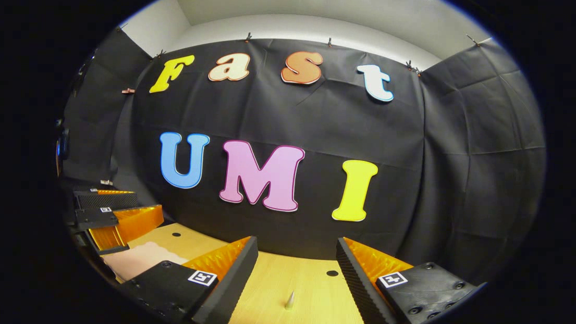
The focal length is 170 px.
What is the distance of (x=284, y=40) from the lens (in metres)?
0.709

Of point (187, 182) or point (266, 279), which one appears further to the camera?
point (187, 182)

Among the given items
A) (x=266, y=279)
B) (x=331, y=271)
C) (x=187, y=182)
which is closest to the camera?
(x=266, y=279)

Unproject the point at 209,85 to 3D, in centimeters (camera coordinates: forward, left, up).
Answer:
(71.2, 41.1, 44.9)

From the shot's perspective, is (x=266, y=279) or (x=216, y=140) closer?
(x=266, y=279)

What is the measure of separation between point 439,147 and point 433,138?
64 millimetres

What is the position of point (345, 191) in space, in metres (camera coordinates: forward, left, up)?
(0.653, -0.240, -0.141)

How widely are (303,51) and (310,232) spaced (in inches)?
40.07

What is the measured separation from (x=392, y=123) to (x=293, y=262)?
0.891 m

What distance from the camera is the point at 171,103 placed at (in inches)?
28.33

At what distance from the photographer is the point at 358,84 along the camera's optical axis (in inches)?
26.25

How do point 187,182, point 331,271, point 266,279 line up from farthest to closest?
1. point 187,182
2. point 331,271
3. point 266,279

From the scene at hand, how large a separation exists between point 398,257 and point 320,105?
962mm

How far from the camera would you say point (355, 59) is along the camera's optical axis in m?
0.689

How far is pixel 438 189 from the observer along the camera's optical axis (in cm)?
53.3

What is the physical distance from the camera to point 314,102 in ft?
2.233

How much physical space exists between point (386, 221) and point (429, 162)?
403mm

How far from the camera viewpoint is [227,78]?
0.711 meters

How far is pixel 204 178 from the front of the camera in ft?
2.320

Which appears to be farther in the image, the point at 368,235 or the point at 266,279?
the point at 368,235

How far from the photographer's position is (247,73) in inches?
27.62

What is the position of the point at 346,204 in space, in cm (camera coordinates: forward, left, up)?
(65.1, -24.7, -20.6)

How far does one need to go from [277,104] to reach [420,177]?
798 millimetres
